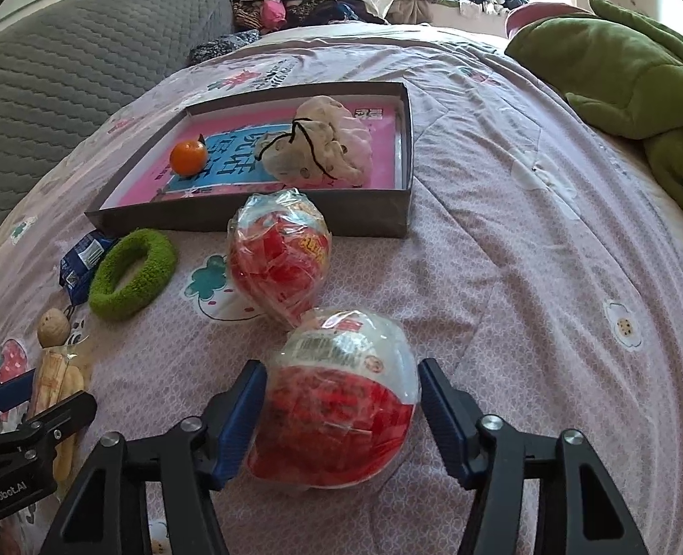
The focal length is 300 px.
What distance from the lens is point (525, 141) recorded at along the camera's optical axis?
246mm

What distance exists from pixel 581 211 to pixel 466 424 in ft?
0.700

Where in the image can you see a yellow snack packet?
[56,385]

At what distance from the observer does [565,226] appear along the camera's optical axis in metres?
0.166

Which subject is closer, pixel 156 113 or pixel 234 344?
pixel 234 344

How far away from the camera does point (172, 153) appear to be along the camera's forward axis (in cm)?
23.8

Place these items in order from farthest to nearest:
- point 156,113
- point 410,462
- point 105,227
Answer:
point 156,113, point 105,227, point 410,462

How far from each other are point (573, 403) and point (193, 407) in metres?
0.178

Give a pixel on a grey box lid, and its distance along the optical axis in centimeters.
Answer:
(362, 214), 17.4 centimeters

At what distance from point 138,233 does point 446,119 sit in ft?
1.045

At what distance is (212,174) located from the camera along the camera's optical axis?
0.250 meters

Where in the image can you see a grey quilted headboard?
(56, 61)

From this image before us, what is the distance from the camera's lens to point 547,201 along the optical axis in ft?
0.603

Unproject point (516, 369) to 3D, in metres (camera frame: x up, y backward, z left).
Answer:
(-0.042, -0.116, -0.082)

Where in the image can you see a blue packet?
(79, 259)

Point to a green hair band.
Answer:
[133, 273]

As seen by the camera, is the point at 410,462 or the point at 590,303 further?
the point at 590,303

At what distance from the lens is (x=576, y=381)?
0.103 metres

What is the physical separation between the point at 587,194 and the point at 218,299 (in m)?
0.303

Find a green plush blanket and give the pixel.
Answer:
[636,90]

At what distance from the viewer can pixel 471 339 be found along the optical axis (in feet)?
0.427

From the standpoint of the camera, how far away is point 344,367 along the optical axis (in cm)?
8.3

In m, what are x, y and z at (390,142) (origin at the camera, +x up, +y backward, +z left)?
(0.122, -0.248, -0.044)
